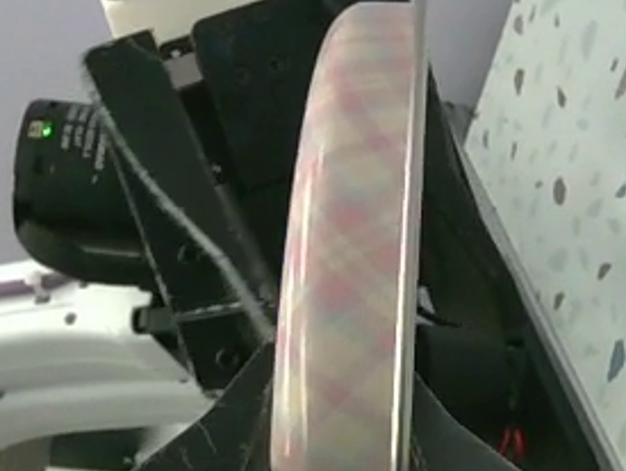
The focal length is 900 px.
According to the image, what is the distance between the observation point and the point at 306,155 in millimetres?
104

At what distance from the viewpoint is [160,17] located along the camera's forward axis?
266 mm

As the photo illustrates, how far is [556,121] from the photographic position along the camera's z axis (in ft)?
1.75

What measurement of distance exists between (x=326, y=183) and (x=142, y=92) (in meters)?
0.15

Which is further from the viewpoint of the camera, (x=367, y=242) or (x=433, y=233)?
(x=433, y=233)

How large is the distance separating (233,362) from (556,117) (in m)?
0.34

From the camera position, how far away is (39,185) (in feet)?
1.05

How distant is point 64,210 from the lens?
12.67 inches

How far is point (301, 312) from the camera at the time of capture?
3.72 inches

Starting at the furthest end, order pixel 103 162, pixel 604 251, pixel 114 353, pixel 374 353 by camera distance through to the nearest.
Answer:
pixel 604 251, pixel 114 353, pixel 103 162, pixel 374 353

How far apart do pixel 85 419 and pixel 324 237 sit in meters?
0.43

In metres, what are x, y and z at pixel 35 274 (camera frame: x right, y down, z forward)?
(-0.131, 0.018, 0.427)

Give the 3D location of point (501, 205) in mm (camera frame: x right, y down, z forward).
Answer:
(126, -20, 596)

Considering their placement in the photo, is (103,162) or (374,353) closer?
(374,353)

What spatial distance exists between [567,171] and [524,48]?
129mm

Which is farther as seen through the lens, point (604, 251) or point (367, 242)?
point (604, 251)

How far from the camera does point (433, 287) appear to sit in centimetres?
20.2

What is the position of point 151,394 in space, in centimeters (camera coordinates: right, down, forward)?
(-8.4, 8.3, 47.0)

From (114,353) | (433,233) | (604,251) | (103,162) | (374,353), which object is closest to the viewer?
(374,353)

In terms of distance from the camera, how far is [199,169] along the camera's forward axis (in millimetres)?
221

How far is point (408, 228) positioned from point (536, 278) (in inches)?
17.71

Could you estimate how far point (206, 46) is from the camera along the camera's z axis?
248 millimetres

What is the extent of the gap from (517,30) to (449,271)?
46.0 cm
